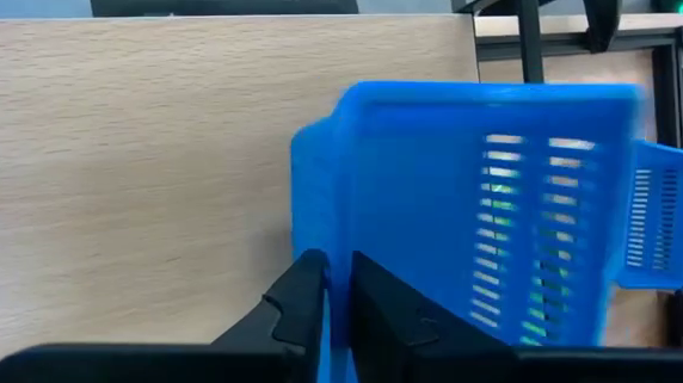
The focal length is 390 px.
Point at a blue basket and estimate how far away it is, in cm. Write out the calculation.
Position in the image: (652, 271)
Opposite edges: (650, 143), (650, 288)
Span in pixels = 288 - 143 = 145 px
True span ≈ 16.1 cm
Distance from the camera = focal length * true span / span in pixels = 390 * 16.1 / 145 = 43.3 cm
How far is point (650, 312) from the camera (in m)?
0.515
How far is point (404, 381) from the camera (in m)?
0.062
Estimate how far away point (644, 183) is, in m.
0.461
